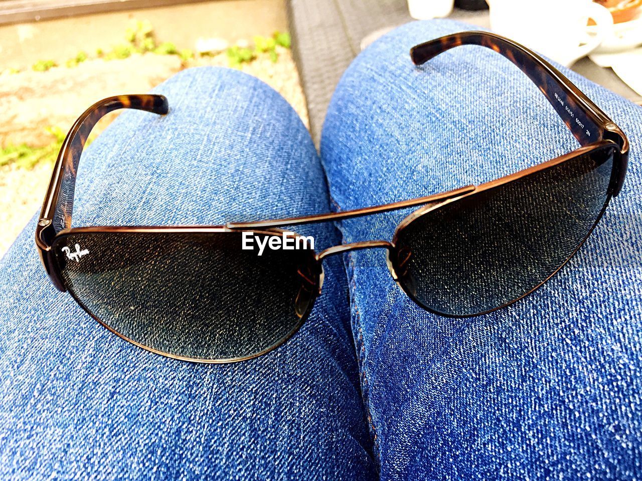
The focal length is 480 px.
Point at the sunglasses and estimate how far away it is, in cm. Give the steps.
Location: (287, 269)
Opposite edges: (57, 287), (619, 188)
Apparent size = √((619 − 57)² + (287 − 188)²) = 571 px
Actual size ≈ 13.5 cm
Depth = focal length × actual size ÷ apparent size = 480 × 13.5 ÷ 571 = 11.3 cm
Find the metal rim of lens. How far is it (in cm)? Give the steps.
Location: (190, 229)
Opposite edges: (51, 249), (309, 312)
Apparent size = √((309 − 51)² + (312 − 249)²) = 266 px
Actual size ≈ 6.0 cm
Depth = focal length × actual size ÷ apparent size = 480 × 6.0 ÷ 266 = 10.8 cm
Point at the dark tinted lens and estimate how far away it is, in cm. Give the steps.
Location: (190, 288)
Opposite edges: (63, 273), (311, 304)
Apparent size = √((311 − 63)² + (304 − 273)²) = 250 px
Actual size ≈ 6.0 cm
Depth = focal length × actual size ÷ apparent size = 480 × 6.0 ÷ 250 = 11.5 cm
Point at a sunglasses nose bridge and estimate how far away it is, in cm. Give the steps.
Location: (353, 247)
Opposite edges: (316, 254), (391, 242)
Apparent size = √((391 − 316)² + (254 − 242)²) = 76 px
Actual size ≈ 1.8 cm
Depth = focal length × actual size ÷ apparent size = 480 × 1.8 ÷ 76 = 11.4 cm
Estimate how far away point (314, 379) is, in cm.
12.1
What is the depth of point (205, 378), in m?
0.111
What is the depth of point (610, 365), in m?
0.090
